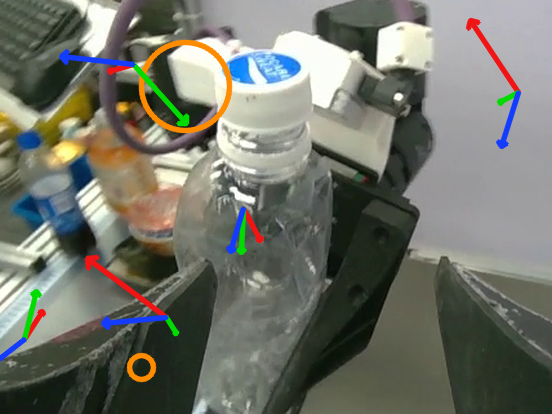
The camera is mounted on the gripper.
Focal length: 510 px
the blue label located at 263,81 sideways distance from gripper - 18 mm left.
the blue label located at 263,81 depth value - 152 mm.
